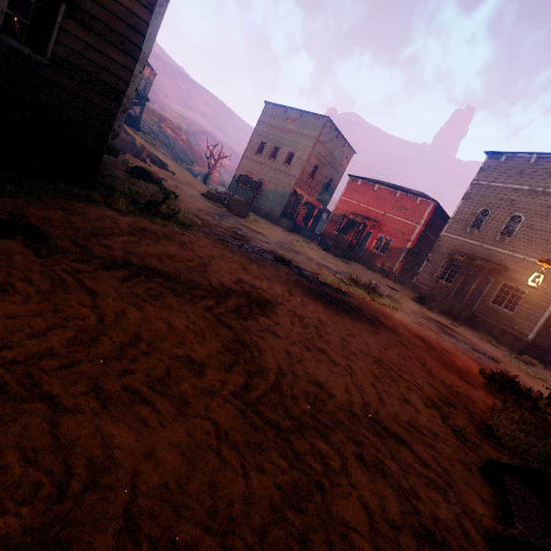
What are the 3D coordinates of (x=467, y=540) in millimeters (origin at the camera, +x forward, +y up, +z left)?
(2128, -1743, -1259)

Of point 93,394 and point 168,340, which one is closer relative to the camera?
point 93,394

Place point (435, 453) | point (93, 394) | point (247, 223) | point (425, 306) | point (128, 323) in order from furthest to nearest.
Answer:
point (425, 306), point (247, 223), point (435, 453), point (128, 323), point (93, 394)

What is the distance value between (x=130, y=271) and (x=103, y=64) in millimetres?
4384

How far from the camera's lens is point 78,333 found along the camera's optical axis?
2.16 meters

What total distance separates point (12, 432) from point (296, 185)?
100 ft

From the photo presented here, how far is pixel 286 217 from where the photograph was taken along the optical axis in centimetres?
3092

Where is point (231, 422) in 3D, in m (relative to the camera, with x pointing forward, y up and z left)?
(2.08, -0.98, 0.30)

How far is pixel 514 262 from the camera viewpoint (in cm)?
1839

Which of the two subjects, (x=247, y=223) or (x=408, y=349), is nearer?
(x=408, y=349)

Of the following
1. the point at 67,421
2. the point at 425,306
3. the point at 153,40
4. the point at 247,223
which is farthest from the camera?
the point at 425,306

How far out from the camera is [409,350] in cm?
657

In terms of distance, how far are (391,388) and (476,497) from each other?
1.48 m

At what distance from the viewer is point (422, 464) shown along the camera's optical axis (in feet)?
9.03

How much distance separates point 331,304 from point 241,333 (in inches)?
162

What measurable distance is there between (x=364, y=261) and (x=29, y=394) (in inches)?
1051

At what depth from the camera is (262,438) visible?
2102mm

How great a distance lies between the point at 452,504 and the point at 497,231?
857 inches

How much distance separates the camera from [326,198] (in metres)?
35.9

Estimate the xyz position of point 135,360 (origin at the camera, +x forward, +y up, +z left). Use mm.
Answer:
(2193, -599, 998)

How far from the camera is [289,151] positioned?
3076 centimetres

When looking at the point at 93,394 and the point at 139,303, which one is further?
the point at 139,303

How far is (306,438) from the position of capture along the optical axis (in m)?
2.29
